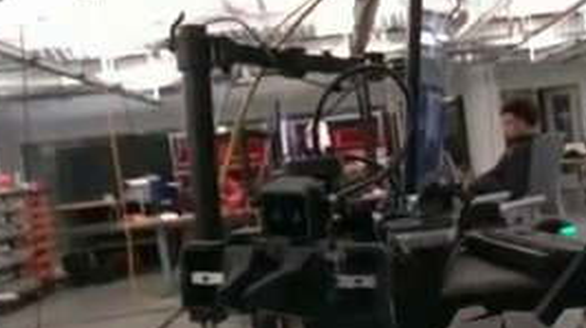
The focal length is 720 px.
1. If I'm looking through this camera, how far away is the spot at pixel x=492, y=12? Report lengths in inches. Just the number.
175
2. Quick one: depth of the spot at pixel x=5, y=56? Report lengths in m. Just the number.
4.81
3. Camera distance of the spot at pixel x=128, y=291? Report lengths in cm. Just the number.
485
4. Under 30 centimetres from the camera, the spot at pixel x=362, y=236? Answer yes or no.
No.
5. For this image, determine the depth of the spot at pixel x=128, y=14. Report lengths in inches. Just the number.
190
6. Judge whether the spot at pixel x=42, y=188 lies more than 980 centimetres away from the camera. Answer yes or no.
No.
